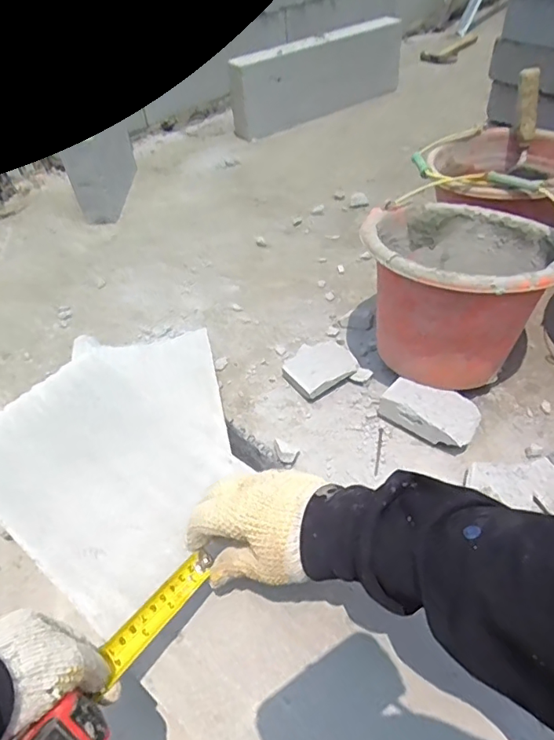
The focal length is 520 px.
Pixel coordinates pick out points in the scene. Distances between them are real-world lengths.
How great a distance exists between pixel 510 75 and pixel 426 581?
3.553ft

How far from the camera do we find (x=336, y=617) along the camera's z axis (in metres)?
0.428

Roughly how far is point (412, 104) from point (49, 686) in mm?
1954

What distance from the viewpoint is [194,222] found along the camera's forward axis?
120.8 cm

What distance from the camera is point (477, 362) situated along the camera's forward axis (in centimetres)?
71.0

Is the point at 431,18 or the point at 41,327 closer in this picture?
the point at 41,327

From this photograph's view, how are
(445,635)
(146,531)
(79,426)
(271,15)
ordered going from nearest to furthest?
1. (445,635)
2. (146,531)
3. (79,426)
4. (271,15)

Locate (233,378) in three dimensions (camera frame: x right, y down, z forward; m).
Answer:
(-0.070, 0.013, 0.841)

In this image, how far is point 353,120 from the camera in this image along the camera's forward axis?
66.01 inches

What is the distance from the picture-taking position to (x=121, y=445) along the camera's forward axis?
1.821ft

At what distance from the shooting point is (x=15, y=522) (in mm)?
500

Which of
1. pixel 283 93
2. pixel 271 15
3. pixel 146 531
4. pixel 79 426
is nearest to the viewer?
pixel 146 531

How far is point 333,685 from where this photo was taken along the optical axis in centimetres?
39.7

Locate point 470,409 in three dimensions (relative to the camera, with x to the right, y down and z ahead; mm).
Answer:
(269, 55, 729)

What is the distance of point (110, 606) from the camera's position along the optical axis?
1.463ft

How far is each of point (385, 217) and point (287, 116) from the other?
3.245ft

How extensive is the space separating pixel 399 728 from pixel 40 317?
89.0 cm

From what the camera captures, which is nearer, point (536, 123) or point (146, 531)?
point (146, 531)

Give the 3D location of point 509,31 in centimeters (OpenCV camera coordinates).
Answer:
(45.2, -65.8, 101.9)

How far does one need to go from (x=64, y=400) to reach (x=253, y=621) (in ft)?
1.089

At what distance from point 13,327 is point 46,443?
0.500 meters

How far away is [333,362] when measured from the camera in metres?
0.824

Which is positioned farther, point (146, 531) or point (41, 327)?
point (41, 327)
